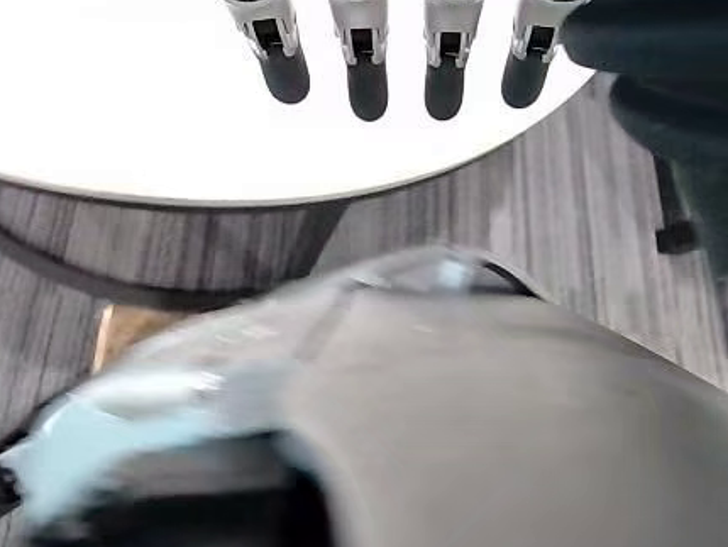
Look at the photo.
Taking depth into account, the point at (713, 193) and the point at (710, 341) are 80.6 cm apart.
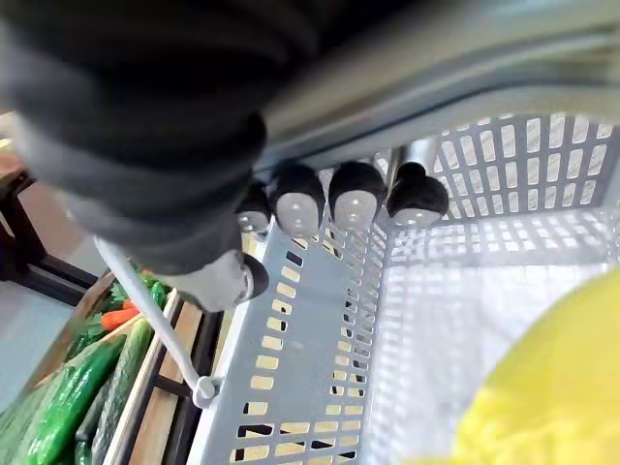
Taking depth into account, the cabbage near (542, 387) and the point at (420, 107) are 16.7 cm apart.
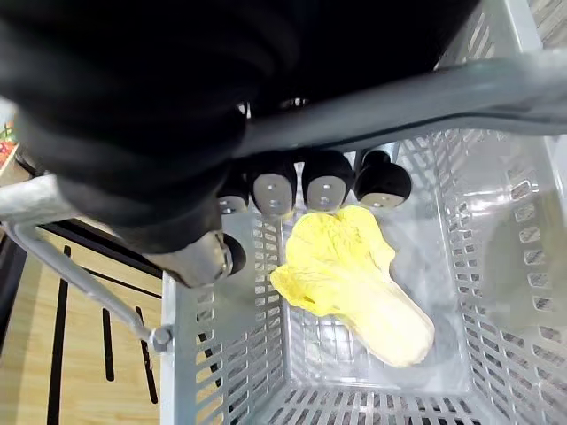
Taking depth into account, the point at (427, 250) and the basket near (415, 257) are 1.5 cm apart.
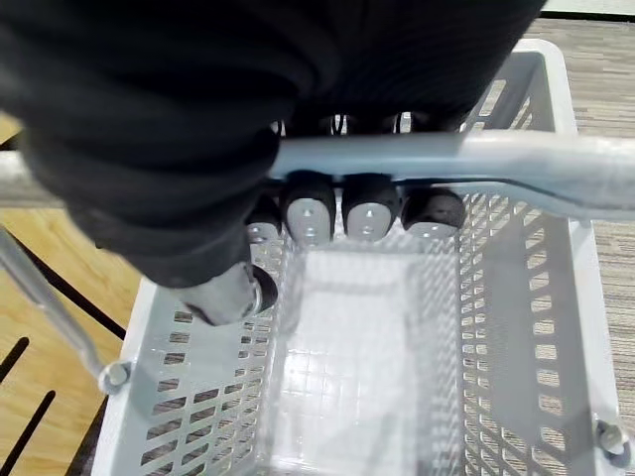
Taking depth into account, the basket handle near (516, 162) and the point at (416, 129) are 2.6 cm apart.
